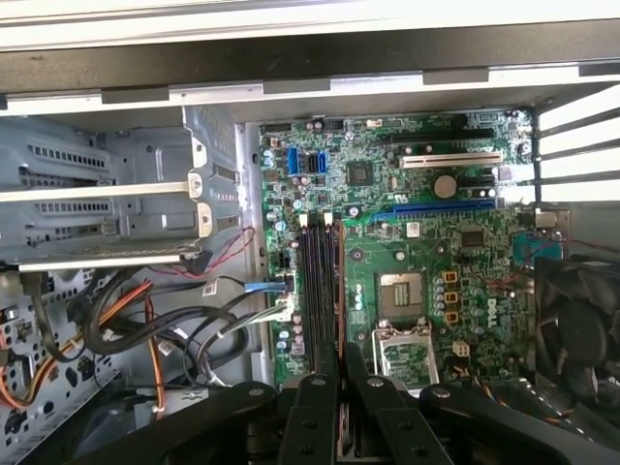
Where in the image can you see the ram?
(339, 301)

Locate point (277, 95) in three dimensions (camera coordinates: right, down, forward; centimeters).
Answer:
(-1.6, -6.7, 18.2)

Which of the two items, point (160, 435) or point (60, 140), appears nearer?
point (160, 435)

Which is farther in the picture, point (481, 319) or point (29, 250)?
point (481, 319)

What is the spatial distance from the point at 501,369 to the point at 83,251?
0.362 metres

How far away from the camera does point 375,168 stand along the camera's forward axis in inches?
13.16

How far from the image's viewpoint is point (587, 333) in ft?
0.801

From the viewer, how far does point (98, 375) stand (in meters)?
0.327

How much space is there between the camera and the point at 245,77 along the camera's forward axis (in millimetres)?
176

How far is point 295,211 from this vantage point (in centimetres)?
33.5

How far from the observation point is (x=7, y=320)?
0.761 feet

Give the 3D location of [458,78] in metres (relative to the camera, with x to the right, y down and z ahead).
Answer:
(0.071, -0.075, 0.182)

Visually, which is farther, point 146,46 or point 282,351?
point 282,351

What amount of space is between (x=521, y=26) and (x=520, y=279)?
0.237m

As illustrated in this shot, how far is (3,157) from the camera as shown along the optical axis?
21.4cm

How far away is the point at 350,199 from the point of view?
1.104ft

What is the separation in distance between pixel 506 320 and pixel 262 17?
0.350 m

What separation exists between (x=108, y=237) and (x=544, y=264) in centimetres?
35.0
